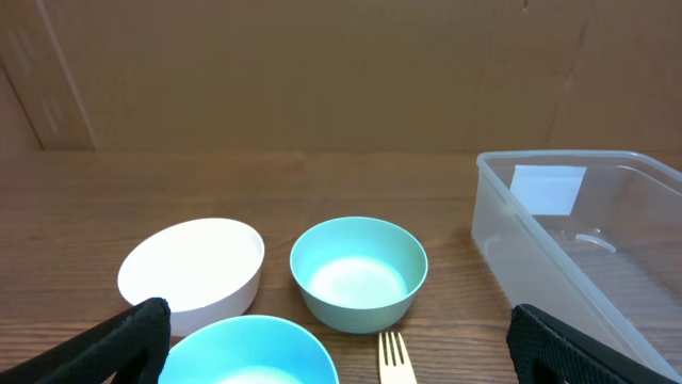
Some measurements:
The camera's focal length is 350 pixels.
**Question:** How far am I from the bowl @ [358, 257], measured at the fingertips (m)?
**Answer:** 0.265 metres.

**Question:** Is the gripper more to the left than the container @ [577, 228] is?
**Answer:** Yes

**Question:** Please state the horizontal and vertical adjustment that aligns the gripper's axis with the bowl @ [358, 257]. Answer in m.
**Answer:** The alignment correction needed for the bowl @ [358, 257] in the gripper's own frame is 0.017 metres right and 0.144 metres down.

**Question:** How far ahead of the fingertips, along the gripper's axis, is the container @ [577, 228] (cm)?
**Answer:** The container @ [577, 228]: 28.0 centimetres.

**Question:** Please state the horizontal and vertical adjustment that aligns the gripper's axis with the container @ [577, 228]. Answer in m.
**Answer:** It's 0.280 metres right and 0.146 metres down in the gripper's frame.

